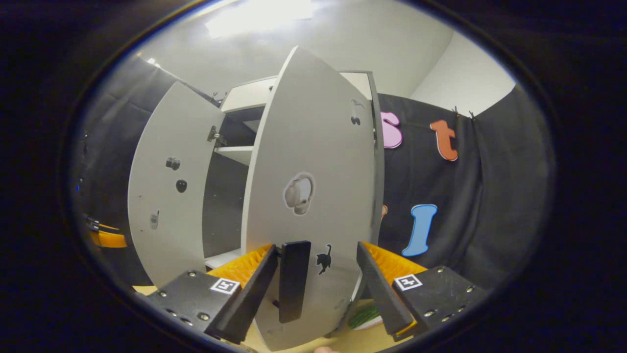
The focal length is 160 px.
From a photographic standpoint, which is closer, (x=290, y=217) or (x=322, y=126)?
(x=290, y=217)

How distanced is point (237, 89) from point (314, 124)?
19.44 inches

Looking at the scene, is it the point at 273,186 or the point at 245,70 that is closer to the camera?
the point at 273,186

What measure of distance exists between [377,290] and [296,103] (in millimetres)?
234

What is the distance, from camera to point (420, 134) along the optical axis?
2.088ft

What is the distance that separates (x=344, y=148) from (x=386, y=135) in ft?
1.830

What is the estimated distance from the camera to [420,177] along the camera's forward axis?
0.623 m

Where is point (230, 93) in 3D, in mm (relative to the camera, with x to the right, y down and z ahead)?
(-326, -380, 459)

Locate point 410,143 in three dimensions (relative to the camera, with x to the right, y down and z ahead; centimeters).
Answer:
(47.2, -20.2, 64.7)

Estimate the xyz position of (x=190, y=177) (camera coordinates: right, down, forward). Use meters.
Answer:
(-0.367, -0.008, 0.359)

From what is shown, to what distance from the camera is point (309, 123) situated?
0.637 feet

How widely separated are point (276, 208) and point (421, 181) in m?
0.717

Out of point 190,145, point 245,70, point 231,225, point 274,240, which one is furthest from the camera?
point 245,70

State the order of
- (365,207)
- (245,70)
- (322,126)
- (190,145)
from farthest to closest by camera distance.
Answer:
(245,70), (190,145), (365,207), (322,126)

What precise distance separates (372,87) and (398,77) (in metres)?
1.640

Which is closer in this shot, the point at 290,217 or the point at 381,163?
the point at 290,217

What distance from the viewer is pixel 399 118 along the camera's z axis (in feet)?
2.200

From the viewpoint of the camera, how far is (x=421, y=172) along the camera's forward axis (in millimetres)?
623

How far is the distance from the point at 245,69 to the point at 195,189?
5.359 ft

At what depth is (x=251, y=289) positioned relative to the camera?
72 mm

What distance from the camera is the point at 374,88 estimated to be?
1.168ft

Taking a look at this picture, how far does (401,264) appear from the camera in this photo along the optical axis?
90 millimetres

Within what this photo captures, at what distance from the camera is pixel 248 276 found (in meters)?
0.085
